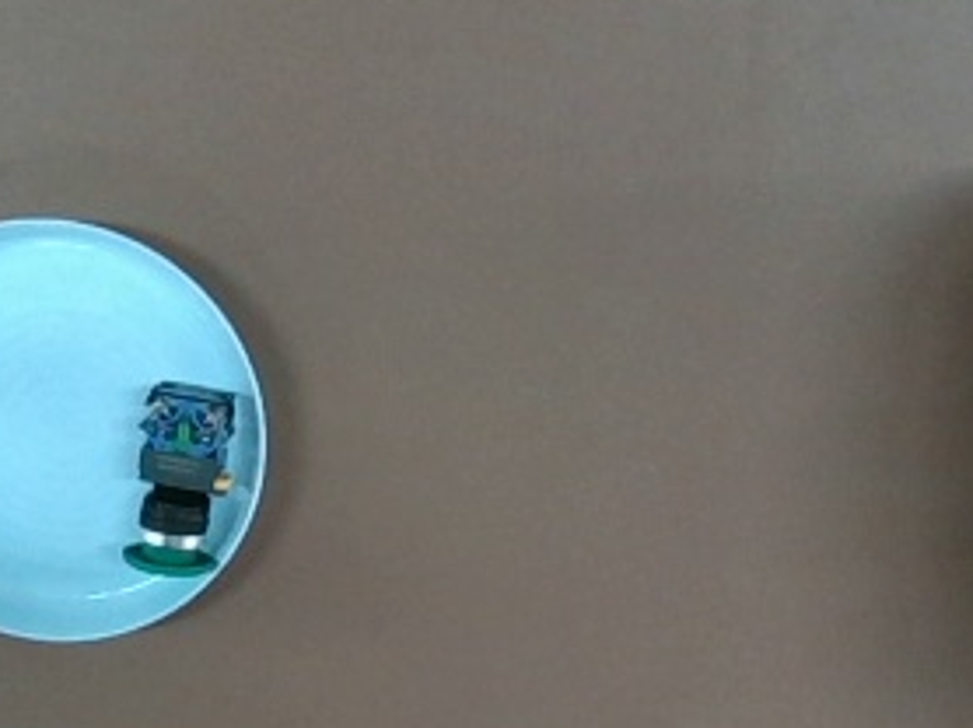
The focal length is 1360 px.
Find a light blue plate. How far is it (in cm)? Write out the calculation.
Location: (5, 358)
Edge pixels: (52, 222), (52, 638)
Span in the image = 638 − 222 = 416 px
True span ≈ 18.2 cm
Depth = focal length × true span / span in the image = 1360 × 18.2 / 416 = 59.5 cm
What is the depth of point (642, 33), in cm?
55.5
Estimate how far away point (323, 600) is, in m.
0.605
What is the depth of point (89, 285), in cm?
57.9
